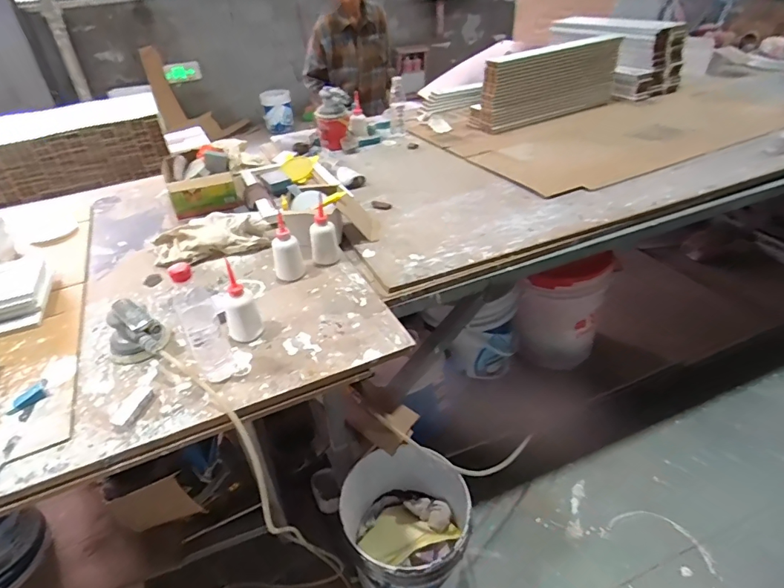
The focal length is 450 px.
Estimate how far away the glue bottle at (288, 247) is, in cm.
99.4
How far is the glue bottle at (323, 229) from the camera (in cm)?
103.8
